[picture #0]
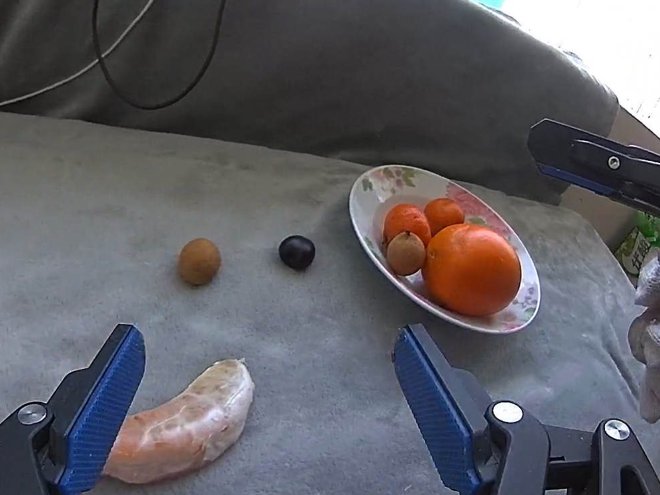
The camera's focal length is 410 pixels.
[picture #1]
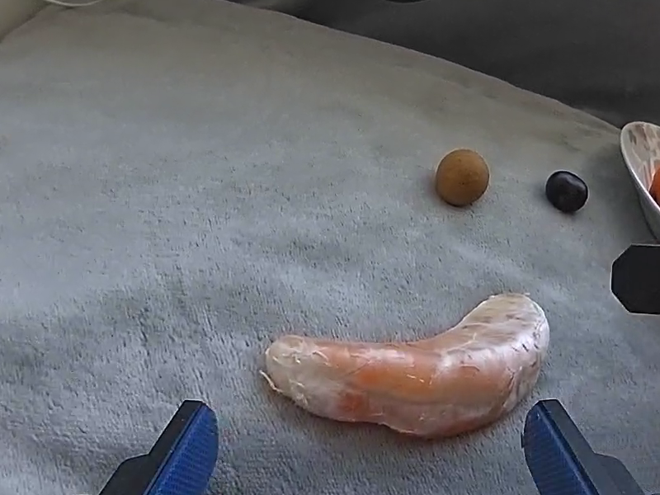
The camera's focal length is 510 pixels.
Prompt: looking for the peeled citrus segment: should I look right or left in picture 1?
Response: right

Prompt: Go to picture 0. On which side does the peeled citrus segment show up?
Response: left

